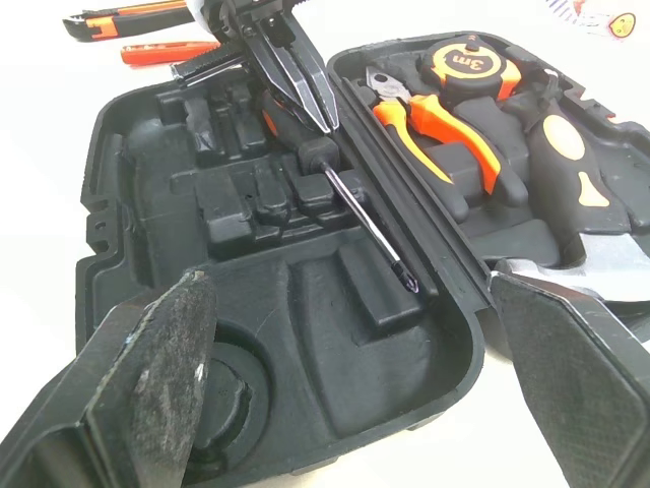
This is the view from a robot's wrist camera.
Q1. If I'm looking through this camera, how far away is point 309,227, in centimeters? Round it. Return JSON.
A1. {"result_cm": 20}

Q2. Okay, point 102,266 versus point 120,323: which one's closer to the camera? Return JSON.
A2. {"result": "point 120,323"}

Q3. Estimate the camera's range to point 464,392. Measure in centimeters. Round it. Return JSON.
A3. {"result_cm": 13}

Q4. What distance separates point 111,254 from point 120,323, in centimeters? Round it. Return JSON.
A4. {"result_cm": 12}

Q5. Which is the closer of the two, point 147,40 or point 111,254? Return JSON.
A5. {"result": "point 111,254"}

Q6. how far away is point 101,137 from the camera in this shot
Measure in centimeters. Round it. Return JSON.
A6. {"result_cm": 23}

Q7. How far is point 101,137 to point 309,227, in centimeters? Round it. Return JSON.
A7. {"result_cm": 14}

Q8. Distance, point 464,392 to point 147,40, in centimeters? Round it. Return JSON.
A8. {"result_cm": 41}

